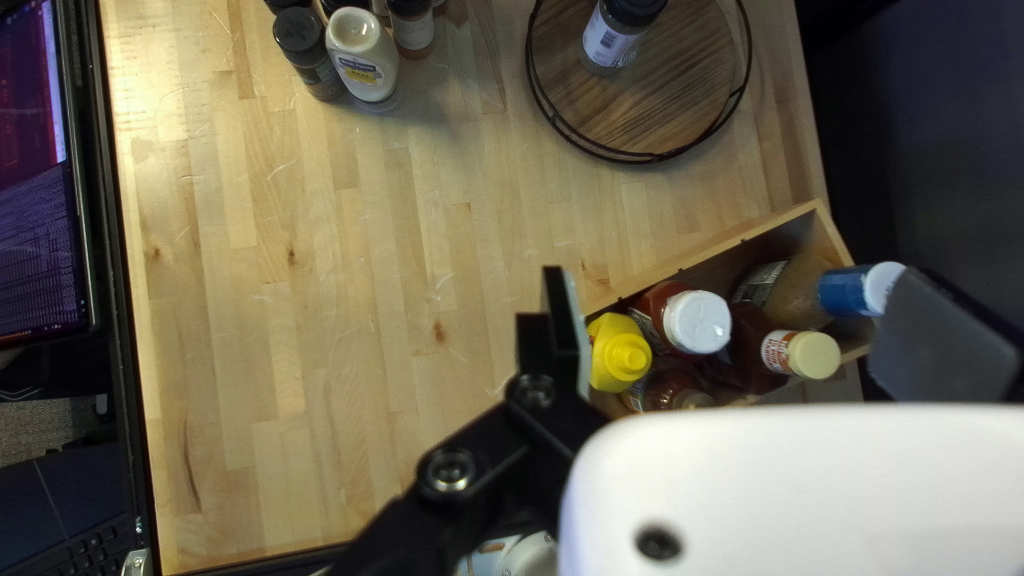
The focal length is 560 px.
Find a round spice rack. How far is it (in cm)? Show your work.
Position in the image: (638, 114)
Opposite edges: (528, 81), (748, 81)
Size in pixels = 748 - 528 = 220 px
Physical size ≈ 24.5 cm
Depth = focal length * physical size / size in pixels = 560 * 24.5 / 220 = 62.4 cm
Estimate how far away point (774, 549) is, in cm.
6.7
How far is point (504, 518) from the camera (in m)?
0.11
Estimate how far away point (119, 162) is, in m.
0.58
